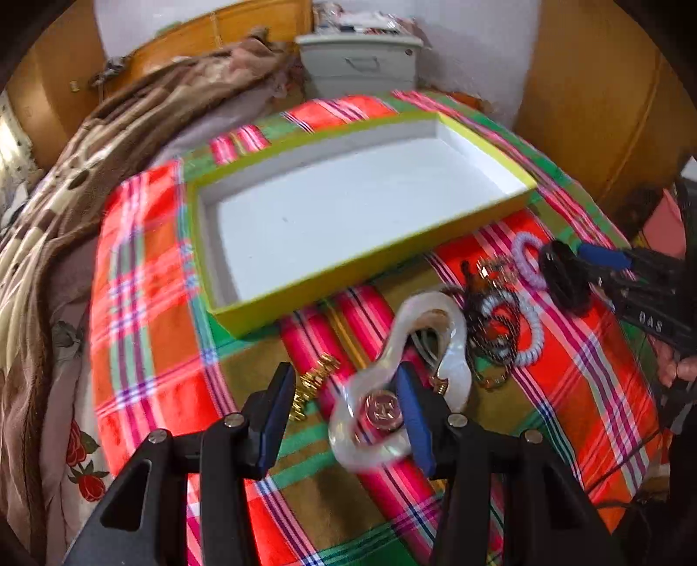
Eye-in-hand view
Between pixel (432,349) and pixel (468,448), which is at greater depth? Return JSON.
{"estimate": "pixel (432,349)"}
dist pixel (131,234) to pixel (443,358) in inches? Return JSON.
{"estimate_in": 11.5}
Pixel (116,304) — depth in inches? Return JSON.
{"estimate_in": 6.7}
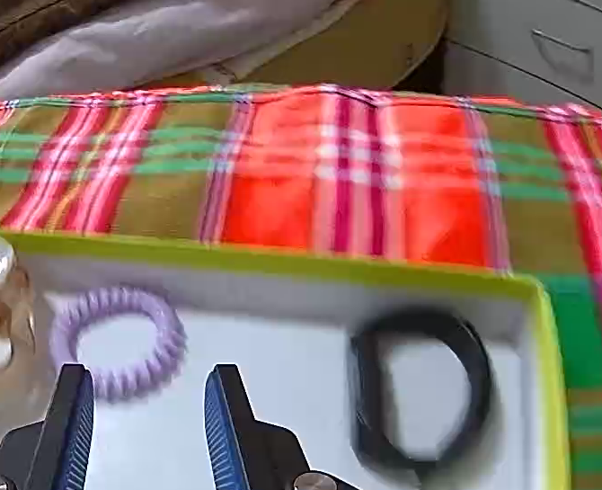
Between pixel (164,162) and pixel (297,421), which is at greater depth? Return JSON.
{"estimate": "pixel (164,162)"}
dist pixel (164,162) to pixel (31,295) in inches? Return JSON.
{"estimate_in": 3.9}
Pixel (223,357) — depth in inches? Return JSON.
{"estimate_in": 8.1}
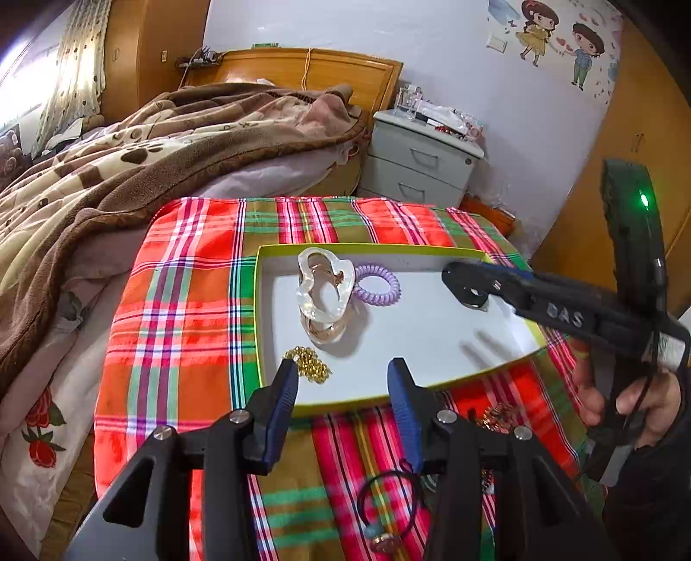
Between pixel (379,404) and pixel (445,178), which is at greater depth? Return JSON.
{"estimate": "pixel (445,178)"}
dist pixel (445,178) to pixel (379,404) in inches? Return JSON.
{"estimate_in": 34.6}
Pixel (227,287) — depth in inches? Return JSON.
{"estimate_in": 9.1}
